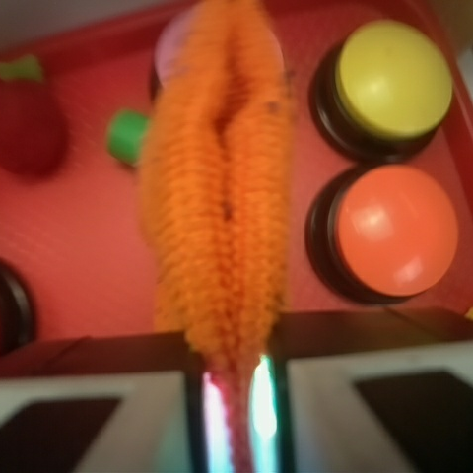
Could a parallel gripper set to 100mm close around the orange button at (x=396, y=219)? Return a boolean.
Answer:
true
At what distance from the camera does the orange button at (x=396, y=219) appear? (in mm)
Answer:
173mm
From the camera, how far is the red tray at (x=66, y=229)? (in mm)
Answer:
194mm
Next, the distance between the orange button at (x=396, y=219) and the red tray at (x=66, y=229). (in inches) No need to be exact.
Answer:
8in
